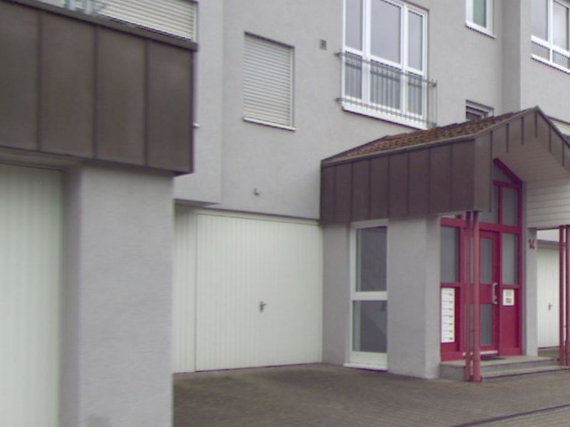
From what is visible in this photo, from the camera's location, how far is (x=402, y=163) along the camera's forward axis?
459 inches

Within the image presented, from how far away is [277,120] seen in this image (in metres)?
12.8

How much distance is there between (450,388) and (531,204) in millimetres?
4378

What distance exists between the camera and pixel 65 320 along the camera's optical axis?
6.75 metres

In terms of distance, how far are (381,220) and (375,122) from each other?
2.46m

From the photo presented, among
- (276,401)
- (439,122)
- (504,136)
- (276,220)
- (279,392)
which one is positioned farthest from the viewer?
(439,122)

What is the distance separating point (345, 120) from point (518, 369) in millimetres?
5124

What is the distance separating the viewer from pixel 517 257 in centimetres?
1278

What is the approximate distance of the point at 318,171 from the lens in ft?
42.9

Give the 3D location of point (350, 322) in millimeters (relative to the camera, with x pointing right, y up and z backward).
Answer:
(1082, -1714, -12573)

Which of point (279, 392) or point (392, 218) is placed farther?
point (392, 218)

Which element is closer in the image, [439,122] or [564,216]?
[564,216]

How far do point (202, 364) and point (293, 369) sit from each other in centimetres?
135

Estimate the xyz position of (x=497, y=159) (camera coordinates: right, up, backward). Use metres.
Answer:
(3.52, 0.89, -12.56)

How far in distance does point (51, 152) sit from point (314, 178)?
22.7ft

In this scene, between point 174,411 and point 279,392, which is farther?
point 279,392

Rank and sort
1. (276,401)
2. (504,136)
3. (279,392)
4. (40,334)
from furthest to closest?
1. (504,136)
2. (279,392)
3. (276,401)
4. (40,334)

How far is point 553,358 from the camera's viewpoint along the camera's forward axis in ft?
45.4

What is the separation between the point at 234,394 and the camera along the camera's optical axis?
9302 millimetres

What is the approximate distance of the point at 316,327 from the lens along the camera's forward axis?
42.4 feet

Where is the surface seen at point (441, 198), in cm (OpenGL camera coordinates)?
(225, 22, -1095)

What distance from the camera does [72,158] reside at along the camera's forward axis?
661 centimetres

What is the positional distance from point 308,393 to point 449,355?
116 inches
